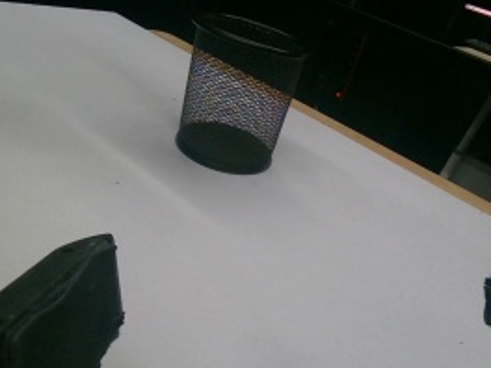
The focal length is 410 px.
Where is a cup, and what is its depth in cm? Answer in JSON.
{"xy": [248, 56], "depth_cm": 26.7}
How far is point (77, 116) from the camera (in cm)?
32.1
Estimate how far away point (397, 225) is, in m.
0.324
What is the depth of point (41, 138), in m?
0.281
